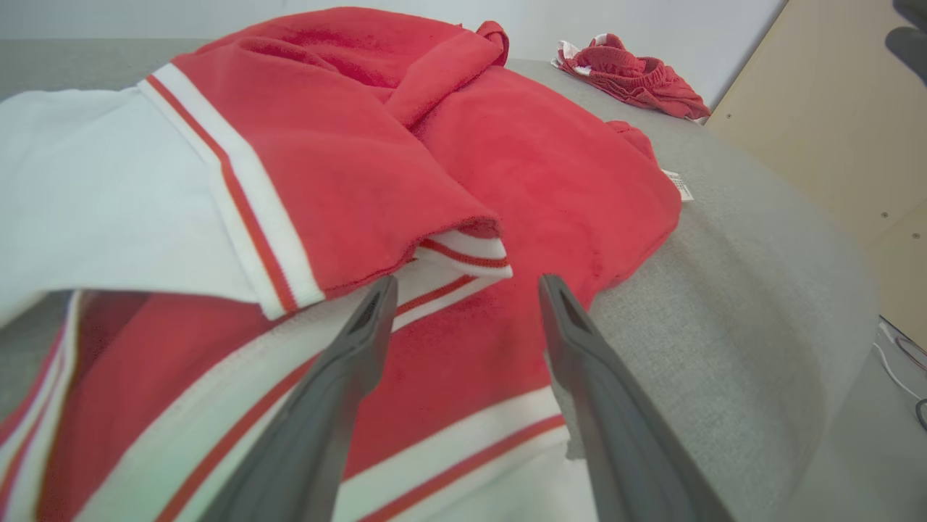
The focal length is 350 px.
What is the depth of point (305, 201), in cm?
12.0
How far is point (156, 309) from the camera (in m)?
0.105
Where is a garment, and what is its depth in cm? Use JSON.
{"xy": [391, 158], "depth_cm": 13.3}
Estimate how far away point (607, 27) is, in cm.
69.1
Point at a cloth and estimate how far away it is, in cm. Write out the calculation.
Location: (639, 80)
Opposite edges: (622, 101), (645, 57)
Size in pixels = √((645 − 622)² + (101 − 57)²) = 50 px
True size ≈ 5.9 cm
Depth = focal length × true size / size in pixels = 350 × 5.9 / 50 = 41.3 cm
